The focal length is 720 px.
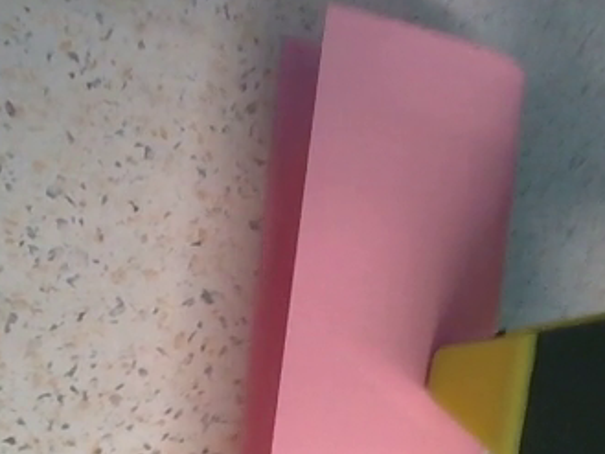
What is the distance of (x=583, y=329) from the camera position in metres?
0.174

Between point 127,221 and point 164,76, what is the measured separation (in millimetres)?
42

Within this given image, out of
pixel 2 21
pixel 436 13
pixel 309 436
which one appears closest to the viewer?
pixel 2 21

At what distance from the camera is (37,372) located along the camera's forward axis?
7.23 inches

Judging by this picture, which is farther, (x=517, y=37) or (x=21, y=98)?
(x=517, y=37)

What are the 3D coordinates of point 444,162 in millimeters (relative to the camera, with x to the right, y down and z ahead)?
(44, -20, 219)

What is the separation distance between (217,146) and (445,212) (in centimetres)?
7.2

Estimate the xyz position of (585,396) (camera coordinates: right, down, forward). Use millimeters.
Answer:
(70, 42, 171)

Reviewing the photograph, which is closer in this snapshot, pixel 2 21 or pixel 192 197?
pixel 2 21

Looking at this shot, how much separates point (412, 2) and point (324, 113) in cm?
8.7

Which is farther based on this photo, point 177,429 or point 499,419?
point 177,429

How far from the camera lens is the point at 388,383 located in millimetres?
211

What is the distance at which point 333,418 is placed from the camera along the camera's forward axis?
0.667ft

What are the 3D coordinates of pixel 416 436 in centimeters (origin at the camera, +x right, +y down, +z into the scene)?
(3.5, 6.5, 21.7)

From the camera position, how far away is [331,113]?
200 mm

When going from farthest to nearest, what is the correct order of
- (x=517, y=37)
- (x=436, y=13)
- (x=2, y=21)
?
1. (x=517, y=37)
2. (x=436, y=13)
3. (x=2, y=21)

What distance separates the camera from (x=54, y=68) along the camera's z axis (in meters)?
0.185

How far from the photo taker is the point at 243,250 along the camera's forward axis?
0.219 metres

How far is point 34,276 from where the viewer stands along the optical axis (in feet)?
0.600

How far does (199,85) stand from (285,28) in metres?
0.037

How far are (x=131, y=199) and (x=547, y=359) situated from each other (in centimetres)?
11.7

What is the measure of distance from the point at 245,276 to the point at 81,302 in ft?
0.165

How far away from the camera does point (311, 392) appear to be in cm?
20.0
